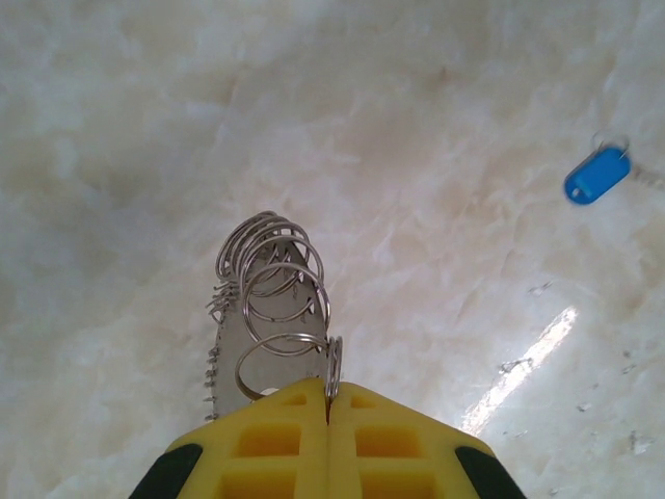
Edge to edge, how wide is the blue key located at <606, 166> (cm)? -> It measures about 2.4 cm.
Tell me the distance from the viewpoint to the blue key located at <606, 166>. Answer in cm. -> It's about 26.6 cm away.
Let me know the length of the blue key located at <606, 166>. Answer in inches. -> I make the blue key located at <606, 166> about 1.9 in.
